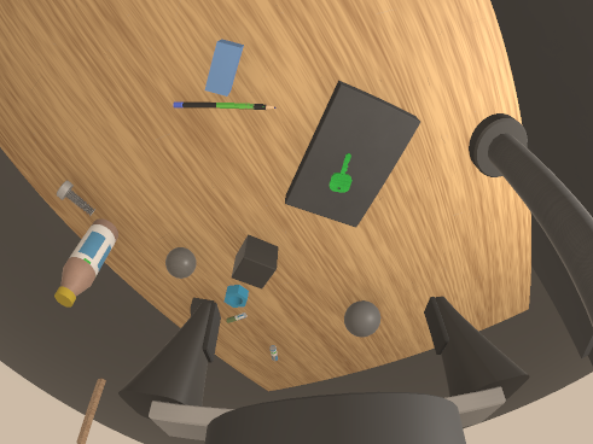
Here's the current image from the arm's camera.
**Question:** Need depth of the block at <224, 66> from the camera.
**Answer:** 12.8 in

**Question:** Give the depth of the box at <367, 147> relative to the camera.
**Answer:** 15.2 in

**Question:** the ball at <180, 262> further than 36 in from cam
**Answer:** No

